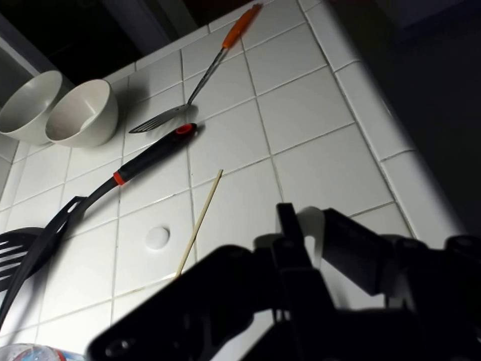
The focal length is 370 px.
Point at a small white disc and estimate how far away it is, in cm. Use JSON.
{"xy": [157, 238], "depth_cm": 44.5}
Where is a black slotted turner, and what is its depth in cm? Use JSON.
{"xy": [4, 260], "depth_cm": 49.7}
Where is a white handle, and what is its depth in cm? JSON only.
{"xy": [311, 219], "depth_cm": 14.8}
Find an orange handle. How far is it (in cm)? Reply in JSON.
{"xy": [239, 29], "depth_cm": 60.8}
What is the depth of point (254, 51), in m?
0.57
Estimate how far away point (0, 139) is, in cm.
69.4
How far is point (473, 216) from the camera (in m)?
1.18
